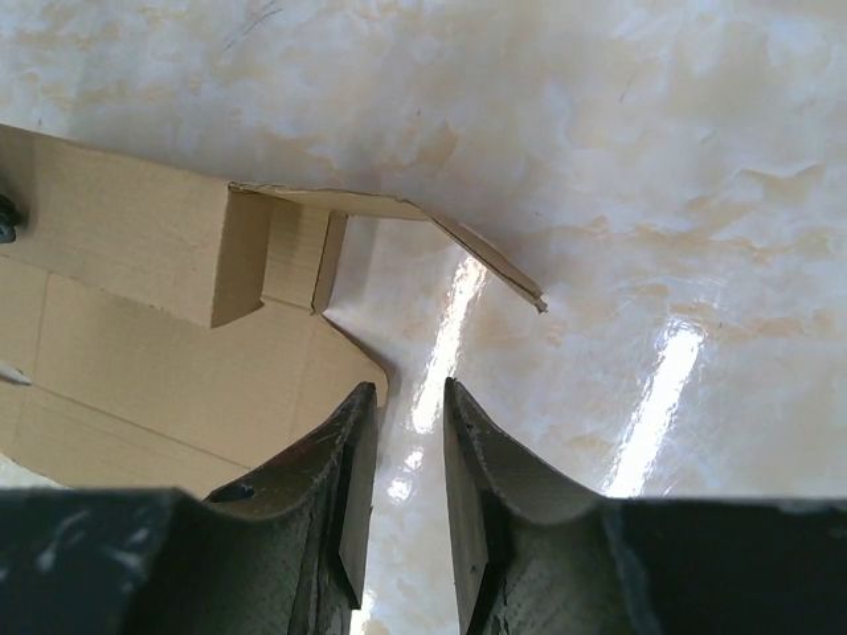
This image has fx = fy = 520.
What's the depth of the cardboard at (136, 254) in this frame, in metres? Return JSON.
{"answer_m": 0.178}
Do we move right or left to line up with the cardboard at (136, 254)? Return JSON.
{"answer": "left"}
